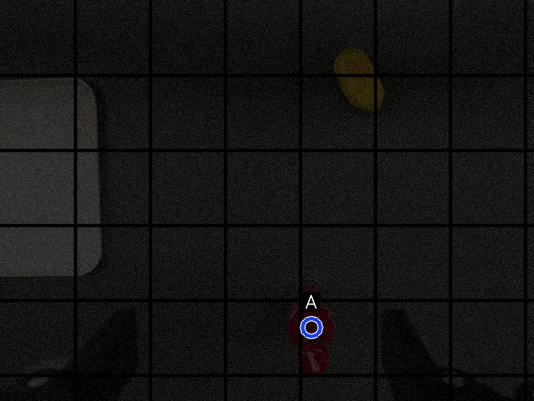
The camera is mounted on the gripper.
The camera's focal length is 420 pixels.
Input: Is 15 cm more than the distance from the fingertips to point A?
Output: no
